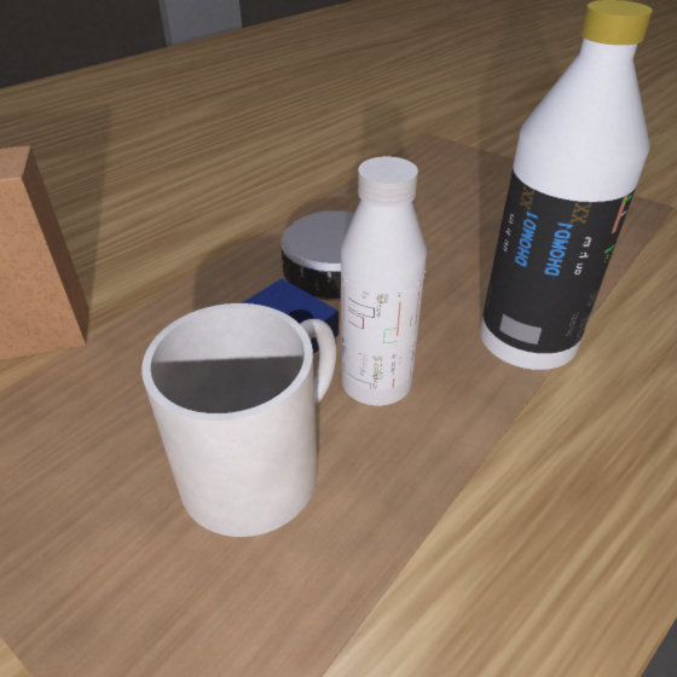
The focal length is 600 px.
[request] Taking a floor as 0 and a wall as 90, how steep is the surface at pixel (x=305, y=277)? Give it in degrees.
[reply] 90°
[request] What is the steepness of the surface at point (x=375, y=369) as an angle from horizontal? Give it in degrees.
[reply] 90°
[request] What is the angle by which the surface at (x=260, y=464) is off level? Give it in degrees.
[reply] 90°
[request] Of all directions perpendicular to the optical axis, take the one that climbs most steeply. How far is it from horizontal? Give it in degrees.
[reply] 48°
